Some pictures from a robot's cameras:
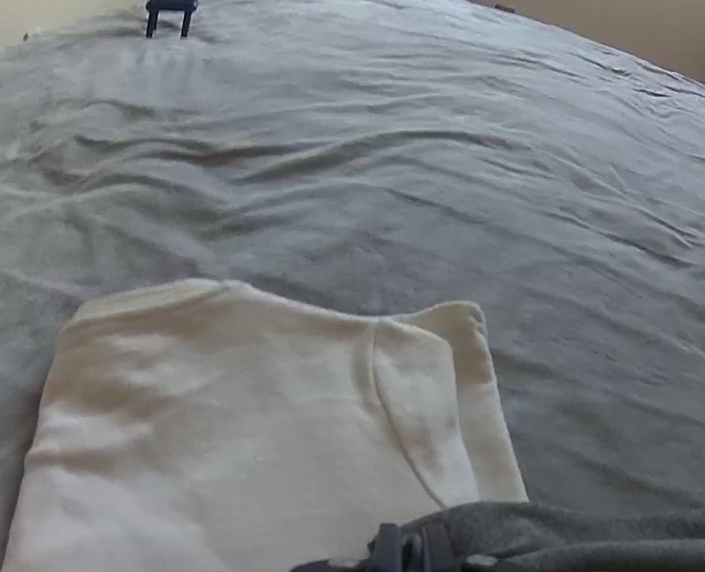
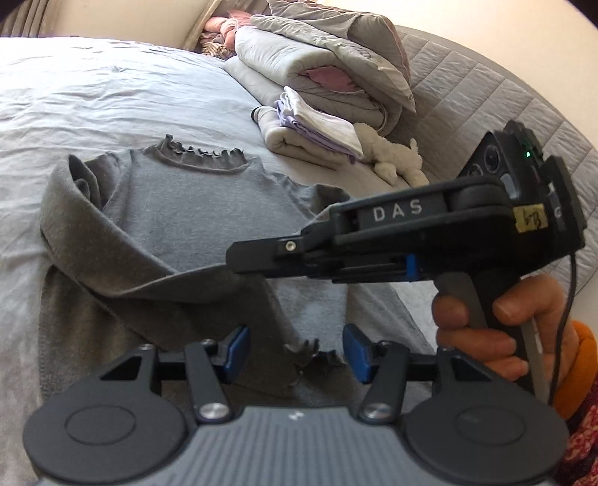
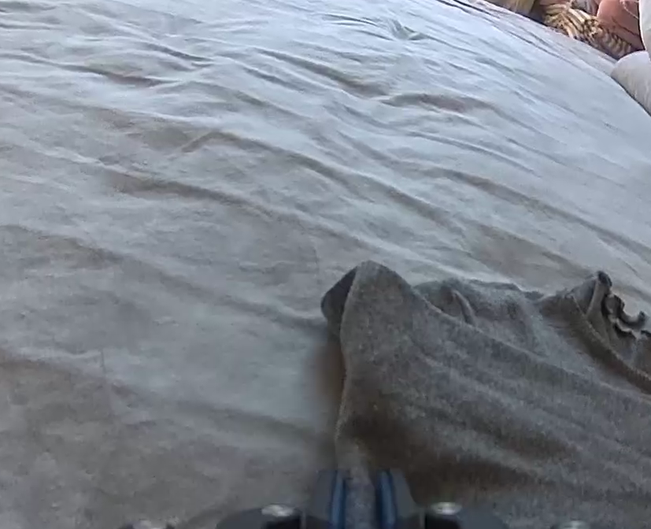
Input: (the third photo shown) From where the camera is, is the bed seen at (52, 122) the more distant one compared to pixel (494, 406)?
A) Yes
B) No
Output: A
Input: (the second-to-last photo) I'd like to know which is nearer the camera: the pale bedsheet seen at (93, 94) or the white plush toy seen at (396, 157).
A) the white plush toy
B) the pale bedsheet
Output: B
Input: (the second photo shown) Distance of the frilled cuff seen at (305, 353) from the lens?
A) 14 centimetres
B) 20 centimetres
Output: B
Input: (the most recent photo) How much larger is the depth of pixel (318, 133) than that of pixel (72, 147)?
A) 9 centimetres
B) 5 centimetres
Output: A
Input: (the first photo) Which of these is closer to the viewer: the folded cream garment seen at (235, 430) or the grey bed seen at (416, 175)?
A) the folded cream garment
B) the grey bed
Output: A
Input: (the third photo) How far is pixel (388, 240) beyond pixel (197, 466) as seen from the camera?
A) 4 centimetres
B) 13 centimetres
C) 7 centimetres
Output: B
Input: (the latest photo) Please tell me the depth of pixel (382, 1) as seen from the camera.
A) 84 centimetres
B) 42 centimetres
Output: A
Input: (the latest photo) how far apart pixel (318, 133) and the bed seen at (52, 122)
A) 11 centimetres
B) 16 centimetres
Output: B
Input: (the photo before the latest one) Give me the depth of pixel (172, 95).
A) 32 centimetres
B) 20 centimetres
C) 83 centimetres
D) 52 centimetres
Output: D
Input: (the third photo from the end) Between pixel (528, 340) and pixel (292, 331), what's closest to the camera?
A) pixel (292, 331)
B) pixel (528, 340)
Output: A
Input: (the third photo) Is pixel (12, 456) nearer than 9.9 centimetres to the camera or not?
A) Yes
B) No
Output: B
